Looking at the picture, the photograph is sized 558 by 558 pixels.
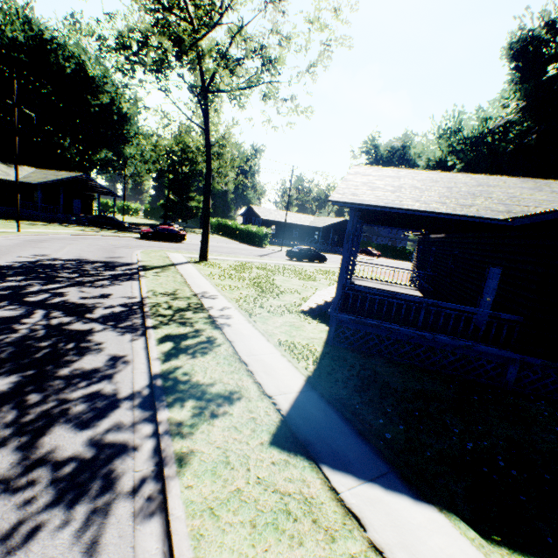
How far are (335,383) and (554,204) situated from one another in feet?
26.3

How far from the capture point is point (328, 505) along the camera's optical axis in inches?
143

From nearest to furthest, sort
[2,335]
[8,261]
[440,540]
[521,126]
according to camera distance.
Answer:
[440,540] < [2,335] < [8,261] < [521,126]

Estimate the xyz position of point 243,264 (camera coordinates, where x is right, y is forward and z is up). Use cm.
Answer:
(-292, 2281, 112)

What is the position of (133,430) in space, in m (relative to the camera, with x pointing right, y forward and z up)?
(-2.36, 4.54, -2.47)

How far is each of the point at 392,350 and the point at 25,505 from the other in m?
8.43

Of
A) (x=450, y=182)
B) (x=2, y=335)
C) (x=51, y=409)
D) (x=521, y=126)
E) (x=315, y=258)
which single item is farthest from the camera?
(x=315, y=258)

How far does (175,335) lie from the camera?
8.01 meters

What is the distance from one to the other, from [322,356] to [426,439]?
11.0 feet

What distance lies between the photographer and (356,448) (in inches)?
185

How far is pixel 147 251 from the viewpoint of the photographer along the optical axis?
2219 centimetres

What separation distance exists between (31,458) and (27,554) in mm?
1361

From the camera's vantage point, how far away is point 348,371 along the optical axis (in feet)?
24.7

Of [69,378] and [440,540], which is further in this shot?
[69,378]

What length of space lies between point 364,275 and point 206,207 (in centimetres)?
1615

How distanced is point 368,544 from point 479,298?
9.91 m

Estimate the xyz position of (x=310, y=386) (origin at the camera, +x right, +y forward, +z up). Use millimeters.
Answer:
(716, 6362, -2453)

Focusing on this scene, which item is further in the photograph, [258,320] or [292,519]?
[258,320]

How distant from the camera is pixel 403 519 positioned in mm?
3599

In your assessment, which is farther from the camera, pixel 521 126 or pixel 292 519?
pixel 521 126

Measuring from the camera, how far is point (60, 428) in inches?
172

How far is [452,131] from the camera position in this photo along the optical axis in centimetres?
2069

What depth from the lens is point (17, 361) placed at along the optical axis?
19.4ft
